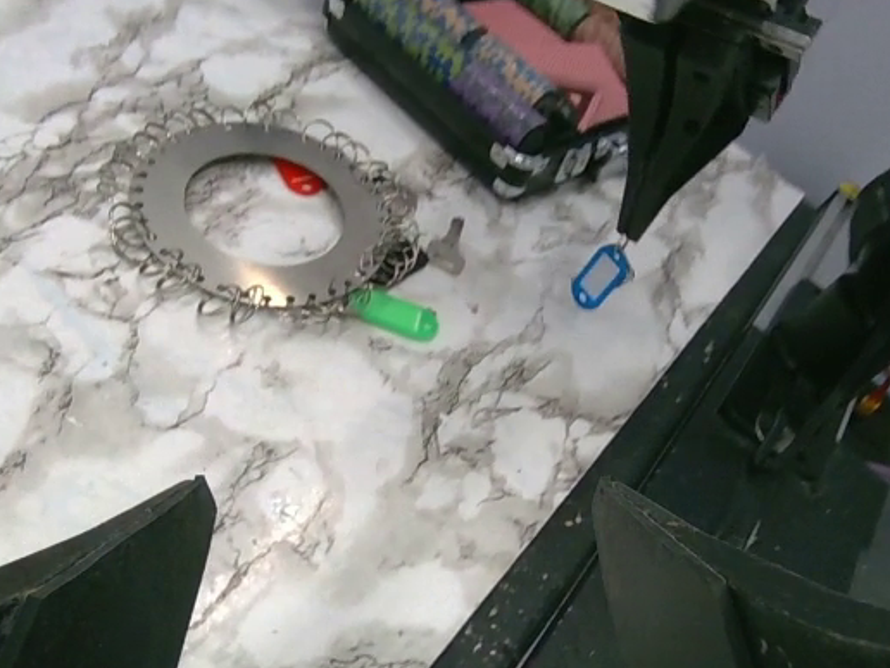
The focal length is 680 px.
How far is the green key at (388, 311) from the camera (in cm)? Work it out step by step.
Actual size ≈ 5.2 cm
Edge pixels: (348, 295), (437, 332)
Size in pixels = √((437 - 348)² + (332 - 295)²) = 96 px
Distance from the camera = focal length × actual size / size in pixels = 680 × 5.2 / 96 = 36.8 cm
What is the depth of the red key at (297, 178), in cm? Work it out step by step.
Actual size ≈ 2.9 cm
Edge pixels: (277, 169), (322, 191)
Size in pixels = √((322 - 277)² + (191 - 169)²) = 50 px
Distance from the camera = focal length × actual size / size in pixels = 680 × 2.9 / 50 = 39.4 cm
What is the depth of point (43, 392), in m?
0.277
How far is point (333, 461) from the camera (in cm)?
30.6
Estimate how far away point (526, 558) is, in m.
0.315
